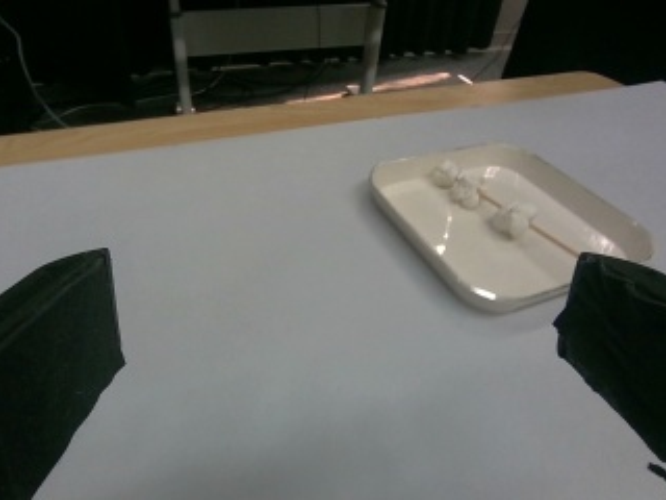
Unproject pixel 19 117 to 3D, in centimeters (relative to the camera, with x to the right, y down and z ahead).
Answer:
(-105.4, -44.6, 143.0)

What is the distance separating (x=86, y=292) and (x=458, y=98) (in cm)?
55.4

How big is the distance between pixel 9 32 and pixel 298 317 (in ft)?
5.646

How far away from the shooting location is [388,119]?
450 millimetres

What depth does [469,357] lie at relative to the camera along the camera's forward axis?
24.4 cm

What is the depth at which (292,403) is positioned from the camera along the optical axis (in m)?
0.212

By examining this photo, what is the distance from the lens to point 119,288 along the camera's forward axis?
254 mm

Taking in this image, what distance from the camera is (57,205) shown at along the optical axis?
0.996 feet

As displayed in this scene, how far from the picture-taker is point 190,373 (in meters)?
0.218

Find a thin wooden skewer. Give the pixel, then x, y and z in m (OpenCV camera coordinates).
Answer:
[554, 238], at (0.151, -0.008, 0.323)

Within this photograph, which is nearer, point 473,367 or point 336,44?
point 473,367

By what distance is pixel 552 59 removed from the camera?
131.9 cm

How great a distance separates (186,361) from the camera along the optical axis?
22.3 centimetres

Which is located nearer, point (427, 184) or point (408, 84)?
point (427, 184)

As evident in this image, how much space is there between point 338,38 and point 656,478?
183.6 cm

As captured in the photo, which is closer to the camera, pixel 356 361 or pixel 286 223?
pixel 356 361

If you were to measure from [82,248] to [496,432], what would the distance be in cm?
25.6

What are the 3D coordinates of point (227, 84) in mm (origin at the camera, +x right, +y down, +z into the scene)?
(-477, -749, 2010)
